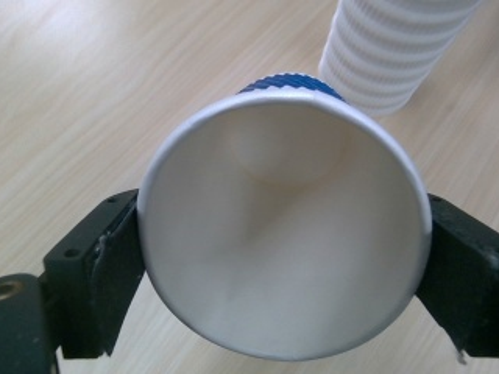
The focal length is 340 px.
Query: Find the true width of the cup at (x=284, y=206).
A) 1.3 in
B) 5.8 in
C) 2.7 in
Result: C
